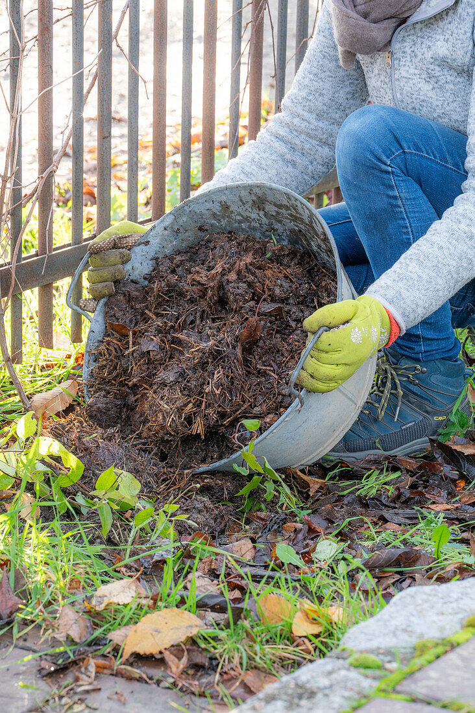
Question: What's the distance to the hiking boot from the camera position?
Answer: Roughly 4.7 ft

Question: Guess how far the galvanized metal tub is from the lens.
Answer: Roughly 4.5 ft

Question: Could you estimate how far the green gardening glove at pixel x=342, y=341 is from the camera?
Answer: Roughly 3.9 ft

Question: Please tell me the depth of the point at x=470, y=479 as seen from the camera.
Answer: Roughly 4.5 ft

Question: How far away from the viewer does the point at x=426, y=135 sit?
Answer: Roughly 4.5 ft

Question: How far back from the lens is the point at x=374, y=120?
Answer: Roughly 4.5 ft

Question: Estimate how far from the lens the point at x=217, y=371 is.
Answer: Roughly 4.2 ft

